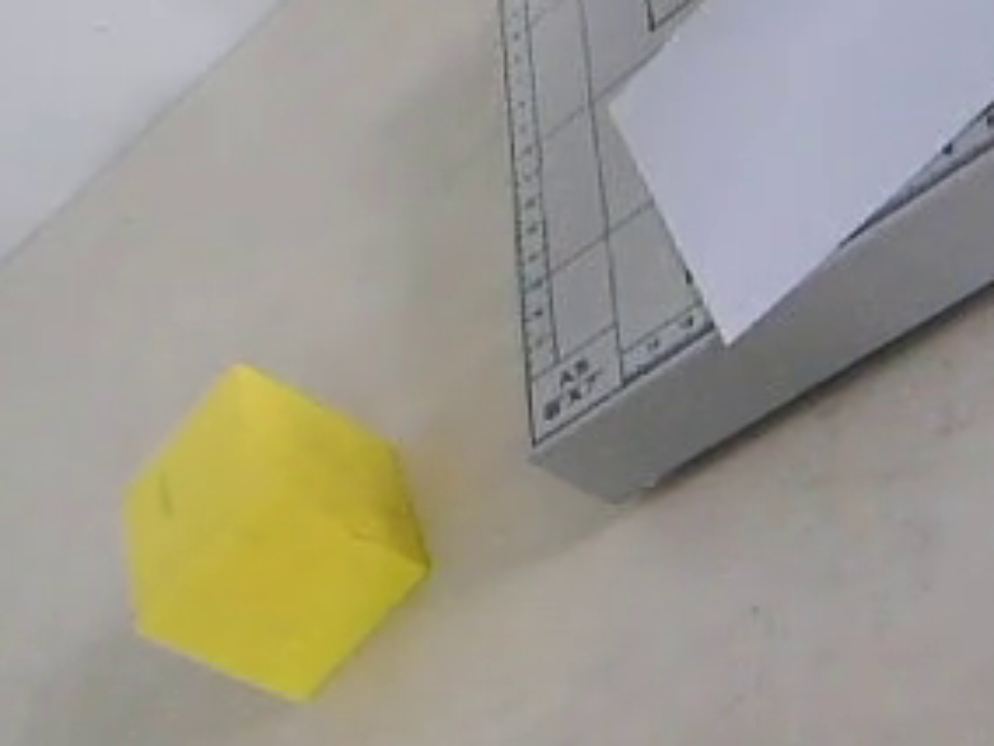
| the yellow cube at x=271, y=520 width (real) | 8.1cm |
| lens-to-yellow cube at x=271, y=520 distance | 46.6cm |
